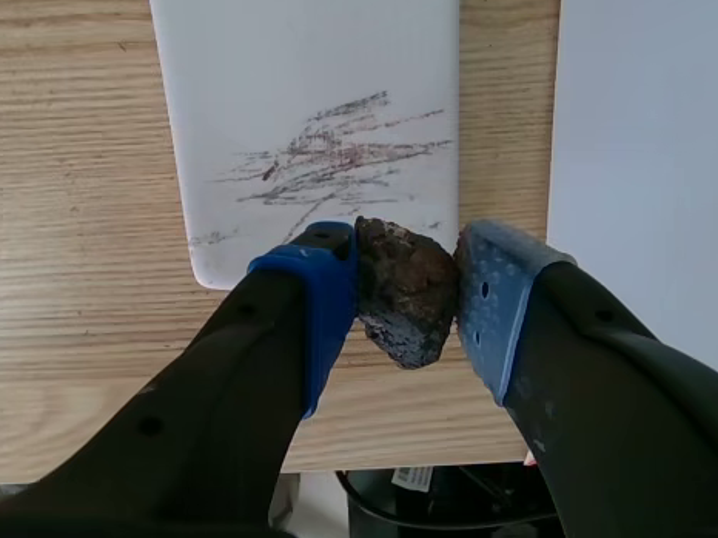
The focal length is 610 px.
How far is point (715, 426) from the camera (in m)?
0.073
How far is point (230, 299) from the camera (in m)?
0.103
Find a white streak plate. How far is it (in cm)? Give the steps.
Position in the image: (302, 36)
Edges: (164, 77), (458, 77)
Apparent span = 458 - 164 = 294 px
Real span ~ 5.9 cm
Depth = focal length * real span / apparent span = 610 * 5.9 / 294 = 12.2 cm
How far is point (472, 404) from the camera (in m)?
0.166
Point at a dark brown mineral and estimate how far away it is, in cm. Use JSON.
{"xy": [404, 307], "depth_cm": 12.9}
